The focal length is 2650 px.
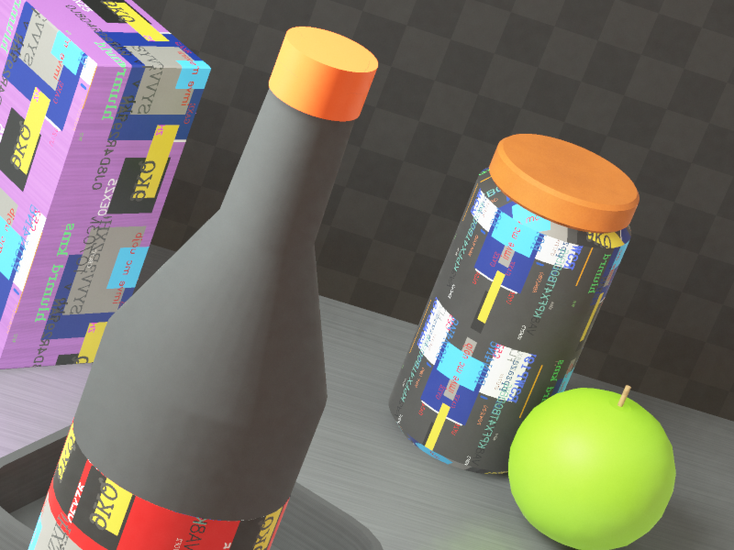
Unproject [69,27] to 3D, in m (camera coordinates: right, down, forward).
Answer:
(-0.130, -0.108, 1.157)

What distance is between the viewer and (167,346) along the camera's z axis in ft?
2.728

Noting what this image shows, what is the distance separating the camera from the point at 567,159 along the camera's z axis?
1240mm

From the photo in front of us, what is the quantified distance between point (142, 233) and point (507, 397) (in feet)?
0.616

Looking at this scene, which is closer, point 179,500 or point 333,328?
point 179,500

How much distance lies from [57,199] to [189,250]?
0.329 metres

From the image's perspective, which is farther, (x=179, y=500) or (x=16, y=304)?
(x=16, y=304)

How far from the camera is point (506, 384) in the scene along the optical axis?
123.6 centimetres

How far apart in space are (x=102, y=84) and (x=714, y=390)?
18.93 inches

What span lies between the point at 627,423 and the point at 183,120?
24.3 centimetres

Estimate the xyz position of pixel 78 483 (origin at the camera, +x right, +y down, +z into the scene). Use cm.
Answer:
(-9.3, 6.7, 85.7)

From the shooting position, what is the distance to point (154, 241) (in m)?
1.431

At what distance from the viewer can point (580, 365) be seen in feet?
4.822

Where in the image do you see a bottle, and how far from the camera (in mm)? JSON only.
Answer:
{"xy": [219, 344], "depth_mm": 828}

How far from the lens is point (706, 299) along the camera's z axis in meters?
1.453

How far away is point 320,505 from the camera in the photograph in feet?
3.676

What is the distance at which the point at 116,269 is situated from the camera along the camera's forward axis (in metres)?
1.206

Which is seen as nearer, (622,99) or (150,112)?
(150,112)
